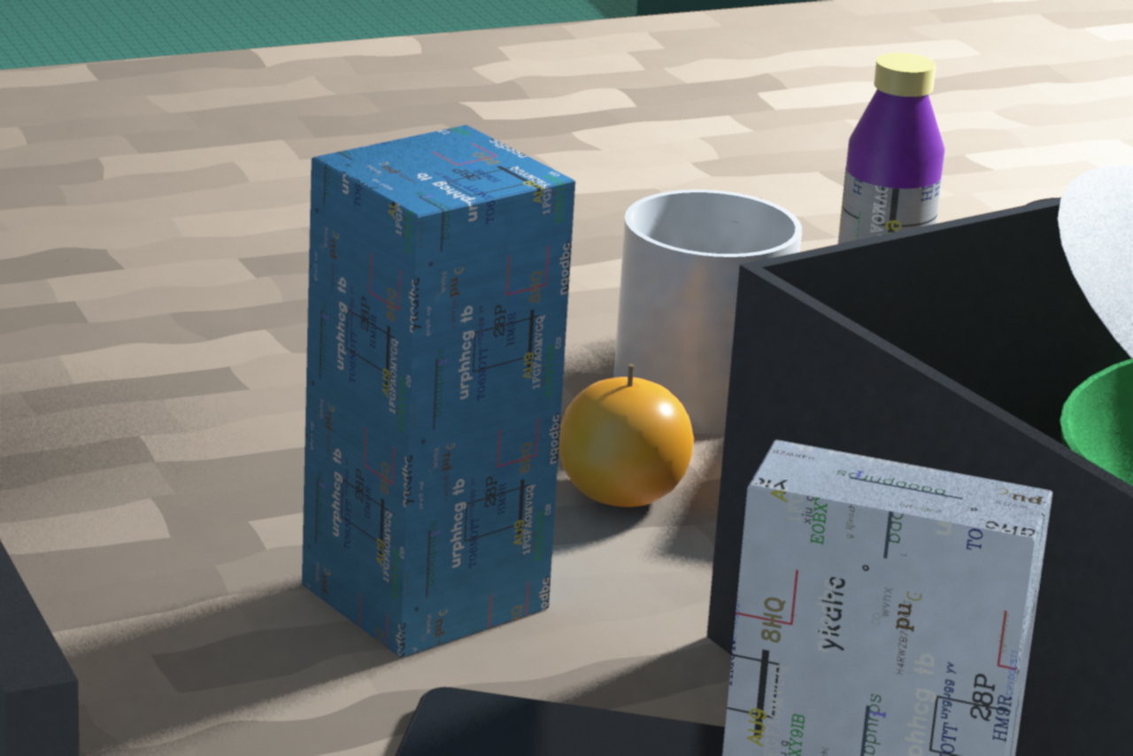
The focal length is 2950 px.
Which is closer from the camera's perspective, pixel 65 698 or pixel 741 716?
pixel 65 698

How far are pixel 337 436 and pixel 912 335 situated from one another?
243 mm

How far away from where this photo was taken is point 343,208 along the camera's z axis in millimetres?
1168

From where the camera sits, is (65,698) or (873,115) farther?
(873,115)

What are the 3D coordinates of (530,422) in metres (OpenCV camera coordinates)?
(-0.015, 0.018, 1.207)

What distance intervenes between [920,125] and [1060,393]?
0.769 ft

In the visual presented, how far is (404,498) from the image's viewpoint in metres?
1.180

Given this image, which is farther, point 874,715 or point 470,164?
point 470,164

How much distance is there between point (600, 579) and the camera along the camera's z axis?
4.207ft

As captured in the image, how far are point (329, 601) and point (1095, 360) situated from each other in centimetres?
35.4

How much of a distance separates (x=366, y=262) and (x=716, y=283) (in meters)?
0.268

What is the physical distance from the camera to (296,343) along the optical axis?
1488mm

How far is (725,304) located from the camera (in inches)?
54.78

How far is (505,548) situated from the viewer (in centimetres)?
122.5

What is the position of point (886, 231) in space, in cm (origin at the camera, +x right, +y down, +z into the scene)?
(16.3, -7.5, 150.2)

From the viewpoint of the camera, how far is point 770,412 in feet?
3.846

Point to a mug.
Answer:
(691, 290)

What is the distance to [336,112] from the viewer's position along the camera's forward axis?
1.798m
